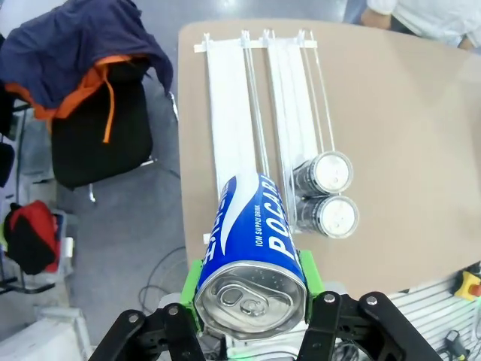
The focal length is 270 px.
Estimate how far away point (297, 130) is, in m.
0.484
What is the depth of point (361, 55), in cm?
51.3
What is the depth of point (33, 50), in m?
0.661
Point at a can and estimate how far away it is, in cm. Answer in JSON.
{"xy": [331, 216], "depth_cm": 33.2}
